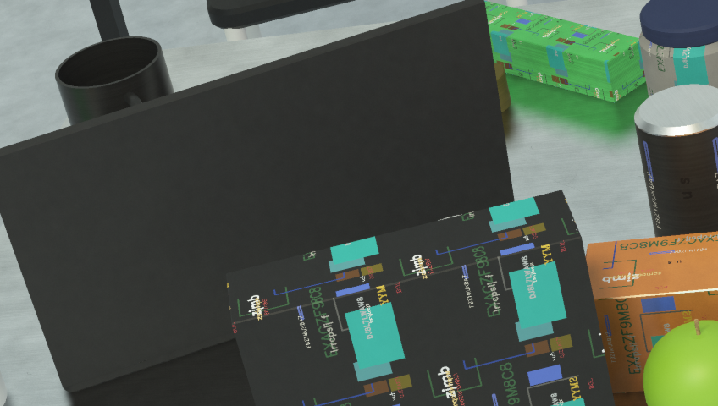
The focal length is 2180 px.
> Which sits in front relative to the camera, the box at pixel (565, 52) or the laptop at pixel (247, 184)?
laptop
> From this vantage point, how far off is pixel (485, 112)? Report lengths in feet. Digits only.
4.9
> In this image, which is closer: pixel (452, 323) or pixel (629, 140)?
pixel (452, 323)
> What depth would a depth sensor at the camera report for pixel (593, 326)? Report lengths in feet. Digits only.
4.2
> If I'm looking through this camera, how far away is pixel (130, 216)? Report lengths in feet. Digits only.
4.7
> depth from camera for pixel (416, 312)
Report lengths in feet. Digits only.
4.2
